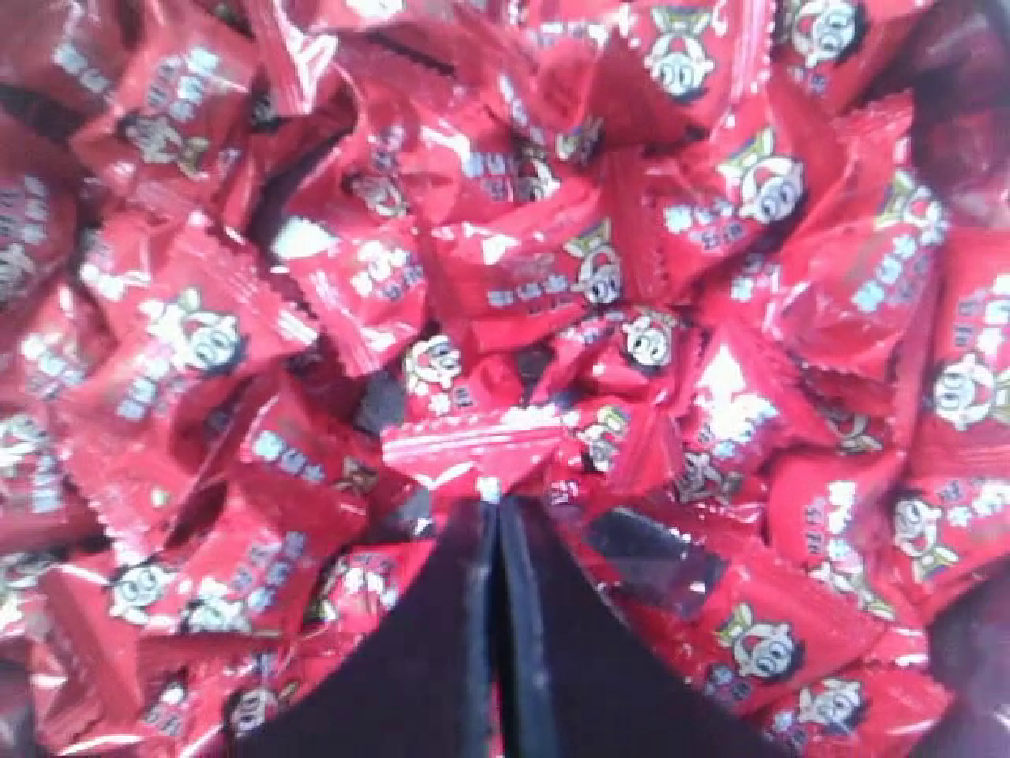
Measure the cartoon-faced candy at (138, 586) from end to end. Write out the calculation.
Real span ≈ 1.1 cm
Opposite edges: (123, 617), (150, 562)
Apparent span = √((150 - 123)² + (617 - 562)²) = 61 px
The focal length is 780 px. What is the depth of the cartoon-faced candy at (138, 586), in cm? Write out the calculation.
Depth = focal length × real span / apparent span = 780 × 1.1 / 61 = 14.1 cm
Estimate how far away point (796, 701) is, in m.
0.14
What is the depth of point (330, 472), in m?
0.15
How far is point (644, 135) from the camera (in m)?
0.14
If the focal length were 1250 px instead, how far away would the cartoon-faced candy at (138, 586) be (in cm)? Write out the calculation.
Depth = focal length × real span / apparent span = 1250 × 1.1 / 61 = 22.5 cm
